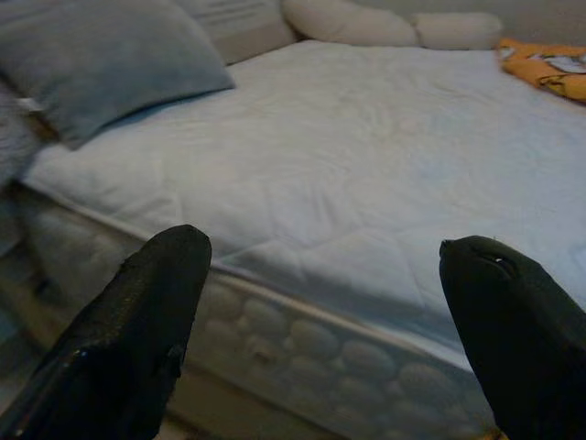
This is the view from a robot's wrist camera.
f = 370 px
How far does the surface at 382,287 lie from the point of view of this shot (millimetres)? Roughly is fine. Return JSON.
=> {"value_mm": 408}
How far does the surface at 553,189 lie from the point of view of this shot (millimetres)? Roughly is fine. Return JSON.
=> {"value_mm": 493}
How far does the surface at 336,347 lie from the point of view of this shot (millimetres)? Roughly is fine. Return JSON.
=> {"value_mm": 448}
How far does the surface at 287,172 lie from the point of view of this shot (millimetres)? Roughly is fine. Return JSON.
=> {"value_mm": 543}
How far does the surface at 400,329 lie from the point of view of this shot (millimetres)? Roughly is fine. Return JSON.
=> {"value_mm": 406}
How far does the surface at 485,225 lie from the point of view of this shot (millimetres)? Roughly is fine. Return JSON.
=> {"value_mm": 432}
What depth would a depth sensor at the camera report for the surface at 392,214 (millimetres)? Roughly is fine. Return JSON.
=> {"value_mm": 456}
